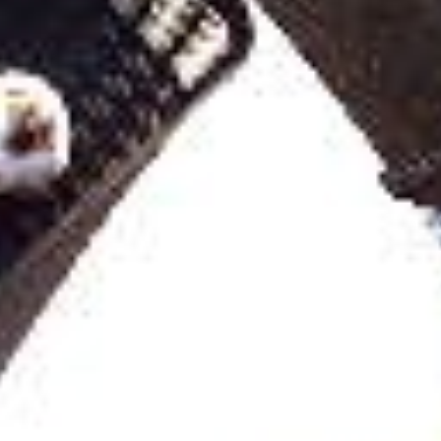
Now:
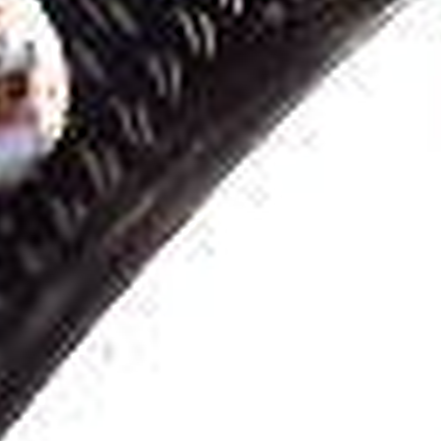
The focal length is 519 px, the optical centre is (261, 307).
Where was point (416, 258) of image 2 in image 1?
[302, 267]
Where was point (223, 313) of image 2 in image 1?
[162, 293]
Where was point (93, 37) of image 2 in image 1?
[85, 117]
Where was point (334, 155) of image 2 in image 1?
[236, 195]
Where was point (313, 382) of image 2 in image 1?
[227, 351]
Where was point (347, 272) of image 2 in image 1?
[249, 273]
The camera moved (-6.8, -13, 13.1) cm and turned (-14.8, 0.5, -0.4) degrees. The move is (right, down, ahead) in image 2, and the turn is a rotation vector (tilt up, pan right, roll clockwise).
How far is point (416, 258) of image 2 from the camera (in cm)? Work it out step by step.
Match in image 1: (302, 267)
Lens distortion: small
Corrected for the turn = (302, 267) rotated by (14.8, -0.5, 0.4) degrees = (300, 127)
Parallax in y = 127 - 258 = -131 px
Pixels from centre = 127 - 307 = -180 px
Depth = (focal length * move down - pixels from centre * move ahead) / parallax = (519 * (-13) - (-180) * 13.1) / (-131) = (-6747 - (-2358)) / (-131) = -4389 / (-131) = 33.5 cm
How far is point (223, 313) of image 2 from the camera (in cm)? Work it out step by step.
Match in image 1: (162, 293)
Lens distortion: small
Corrected for the turn = (162, 293) rotated by (14.8, -0.5, 0.4) degrees = (154, 154)
Parallax in y = 154 - 313 = -159 px
Pixels from centre = 154 - 307 = -153 px
Depth = (focal length * move down - pixels from centre * move ahead) / parallax = (519 * (-13) - (-153) * 13.1) / (-159) = (-6747 - (-2004.3)) / (-159) = -4742.7 / (-159) = 29.8 cm
